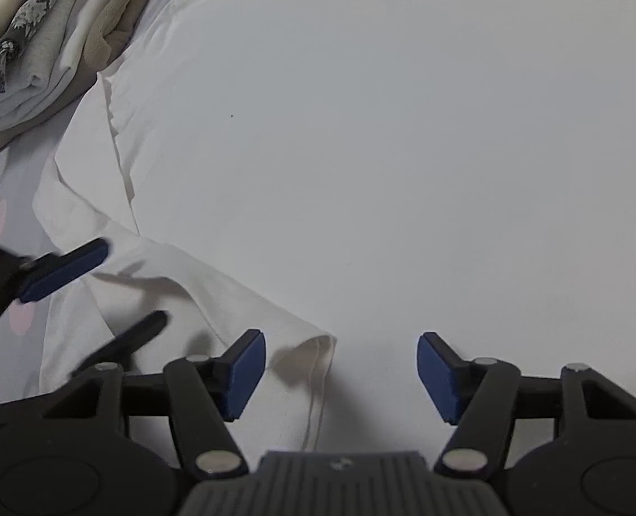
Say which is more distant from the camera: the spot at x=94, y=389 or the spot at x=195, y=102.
the spot at x=195, y=102

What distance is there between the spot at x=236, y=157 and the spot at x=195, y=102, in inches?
approx. 3.1 inches

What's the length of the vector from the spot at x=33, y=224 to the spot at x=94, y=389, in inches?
approx. 16.4 inches

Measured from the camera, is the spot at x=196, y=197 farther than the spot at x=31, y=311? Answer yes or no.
no

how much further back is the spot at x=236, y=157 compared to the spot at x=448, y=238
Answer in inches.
approx. 2.9 inches

